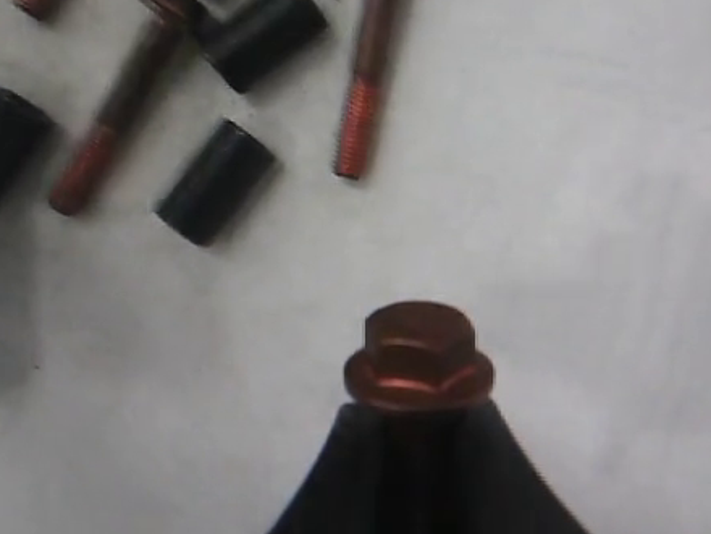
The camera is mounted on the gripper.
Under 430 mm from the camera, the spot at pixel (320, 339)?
Yes.
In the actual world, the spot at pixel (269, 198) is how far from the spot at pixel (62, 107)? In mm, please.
They're about 62 mm apart.
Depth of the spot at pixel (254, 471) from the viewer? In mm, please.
The spot at pixel (254, 471) sits about 220 mm away.
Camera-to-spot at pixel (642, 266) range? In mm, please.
It's 204 mm away.
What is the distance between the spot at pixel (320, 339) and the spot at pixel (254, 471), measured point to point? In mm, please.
I'd say 40 mm.
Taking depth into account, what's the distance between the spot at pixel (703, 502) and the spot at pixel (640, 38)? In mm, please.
Looks like 121 mm.
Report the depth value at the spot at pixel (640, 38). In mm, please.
Depth: 200 mm.
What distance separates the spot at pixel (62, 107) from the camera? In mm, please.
It's 223 mm away.
